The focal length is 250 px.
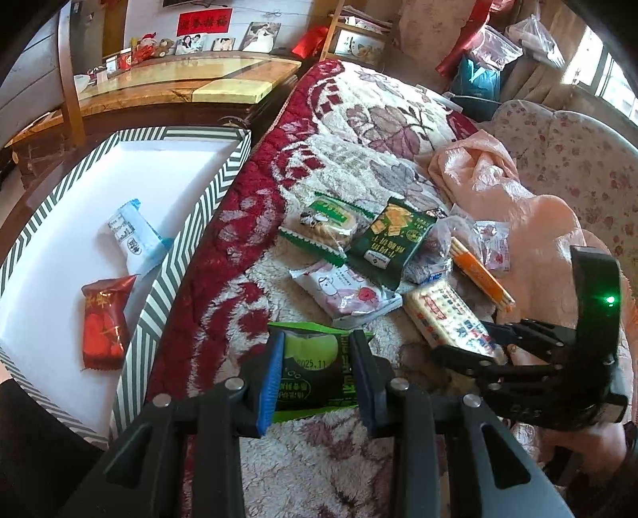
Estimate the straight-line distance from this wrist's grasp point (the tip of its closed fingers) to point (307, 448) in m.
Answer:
0.081

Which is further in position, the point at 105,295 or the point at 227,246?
the point at 227,246

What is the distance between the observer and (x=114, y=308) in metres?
0.115

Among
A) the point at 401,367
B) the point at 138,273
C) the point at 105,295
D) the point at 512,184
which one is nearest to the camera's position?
the point at 105,295

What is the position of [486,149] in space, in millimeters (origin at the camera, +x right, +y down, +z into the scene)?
(363, -268, 376)

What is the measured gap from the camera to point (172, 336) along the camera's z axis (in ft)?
0.533

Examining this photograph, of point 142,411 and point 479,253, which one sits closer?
point 142,411

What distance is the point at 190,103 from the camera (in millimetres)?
426

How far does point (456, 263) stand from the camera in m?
0.235

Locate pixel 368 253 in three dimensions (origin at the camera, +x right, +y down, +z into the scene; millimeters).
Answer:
(43, -18, 199)

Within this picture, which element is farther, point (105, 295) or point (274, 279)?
point (274, 279)

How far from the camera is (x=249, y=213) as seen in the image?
0.243m

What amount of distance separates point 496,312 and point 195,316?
35.0 centimetres

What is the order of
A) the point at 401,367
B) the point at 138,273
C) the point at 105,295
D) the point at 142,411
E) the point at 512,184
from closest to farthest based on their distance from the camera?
the point at 142,411 < the point at 105,295 < the point at 138,273 < the point at 401,367 < the point at 512,184

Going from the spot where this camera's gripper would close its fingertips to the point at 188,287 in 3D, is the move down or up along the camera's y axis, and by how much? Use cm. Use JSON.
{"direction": "up", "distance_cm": 2.4}

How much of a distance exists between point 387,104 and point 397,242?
0.419m

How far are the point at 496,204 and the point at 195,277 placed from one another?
1.383 feet

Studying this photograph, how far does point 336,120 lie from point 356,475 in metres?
0.539

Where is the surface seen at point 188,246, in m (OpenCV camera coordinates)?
(-0.094, -0.022, 0.163)

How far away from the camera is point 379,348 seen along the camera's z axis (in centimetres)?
18.5

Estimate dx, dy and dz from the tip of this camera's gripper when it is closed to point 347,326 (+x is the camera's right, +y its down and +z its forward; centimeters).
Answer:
(2.4, 0.5, 5.2)

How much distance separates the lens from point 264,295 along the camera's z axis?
0.193 metres

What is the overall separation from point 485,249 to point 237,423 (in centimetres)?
34.6

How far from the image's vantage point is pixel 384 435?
66 mm

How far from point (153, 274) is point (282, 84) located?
857mm

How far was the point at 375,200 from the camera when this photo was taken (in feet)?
0.976

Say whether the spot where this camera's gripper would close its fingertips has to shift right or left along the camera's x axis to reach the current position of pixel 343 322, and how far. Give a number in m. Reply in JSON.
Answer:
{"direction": "right", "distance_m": 0.021}
